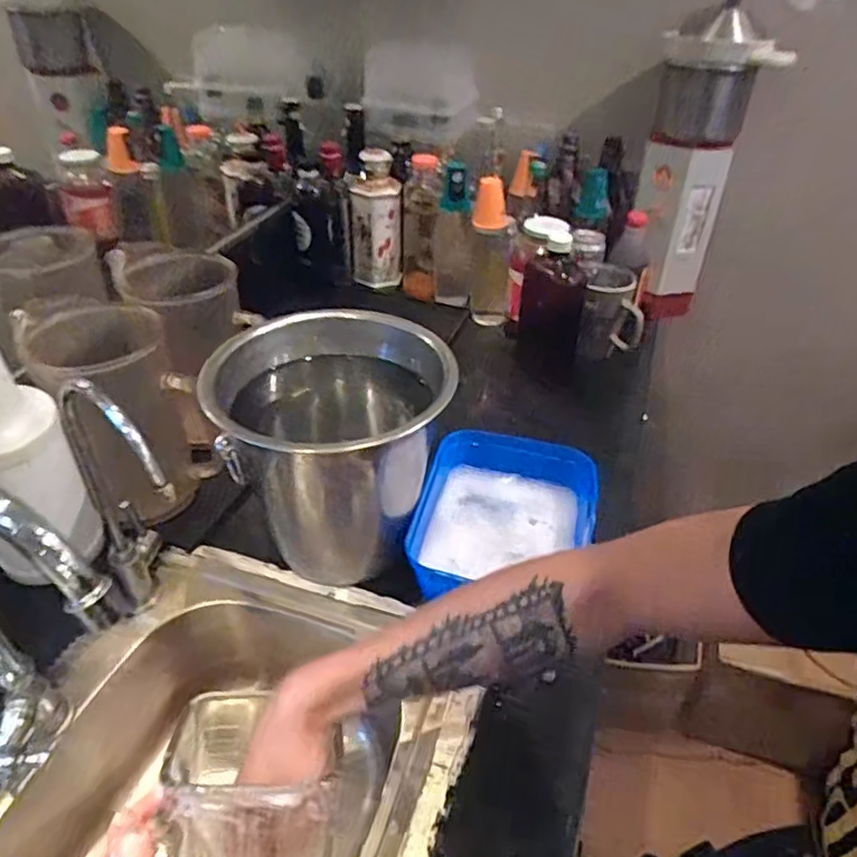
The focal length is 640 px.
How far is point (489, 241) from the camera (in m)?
1.002
